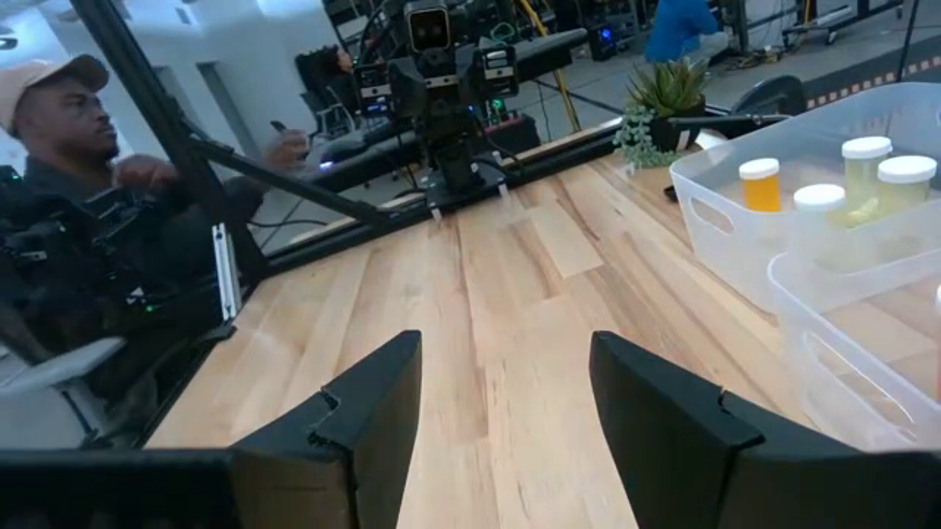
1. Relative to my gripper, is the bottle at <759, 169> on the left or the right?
Right, as far as I can tell.
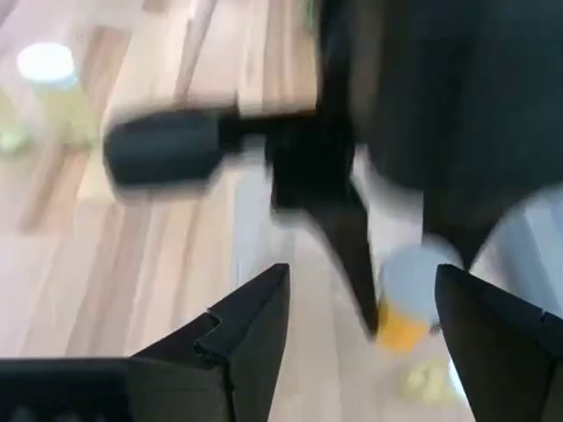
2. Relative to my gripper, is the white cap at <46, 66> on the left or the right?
Left, as far as I can tell.
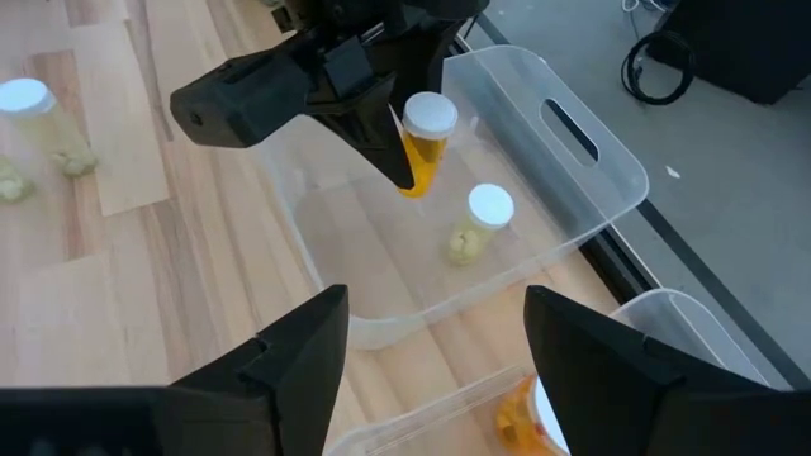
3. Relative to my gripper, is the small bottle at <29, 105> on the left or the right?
Left, as far as I can tell.
